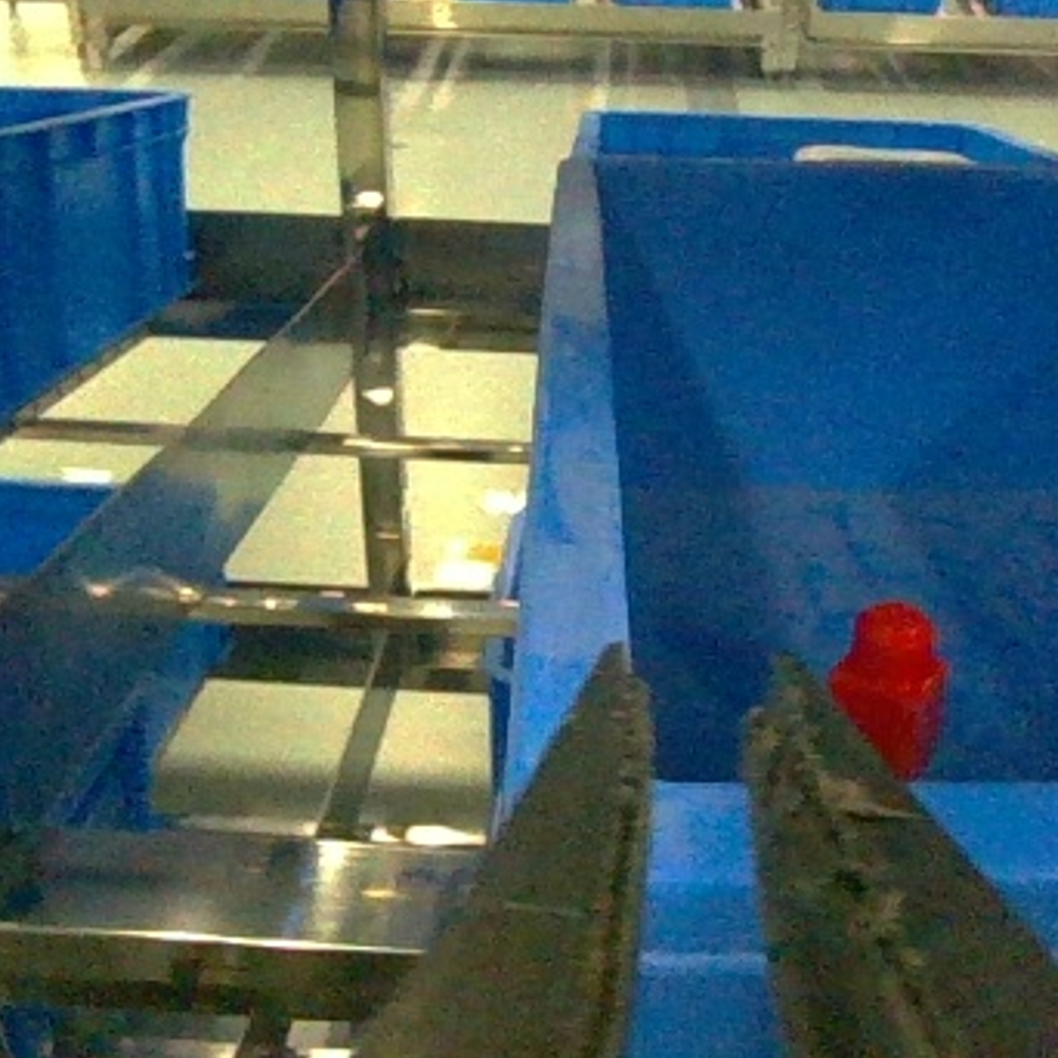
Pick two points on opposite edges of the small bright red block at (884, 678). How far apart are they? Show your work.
Real size ≈ 3.5 cm
Endpoints: (844, 659), (941, 707)
Apparent size = √((941 − 844)² + (707 − 659)²) = 108 px
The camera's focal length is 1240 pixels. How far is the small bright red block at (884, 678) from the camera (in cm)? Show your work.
Depth = focal length × real size / apparent size = 1240 × 3.5 / 108 = 40.2 cm
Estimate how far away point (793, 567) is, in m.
0.560
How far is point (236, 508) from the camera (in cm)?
67.9
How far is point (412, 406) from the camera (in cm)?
129.6
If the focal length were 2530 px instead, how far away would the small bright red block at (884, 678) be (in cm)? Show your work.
Depth = focal length × real size / apparent size = 2530 × 3.5 / 108 = 82.0 cm
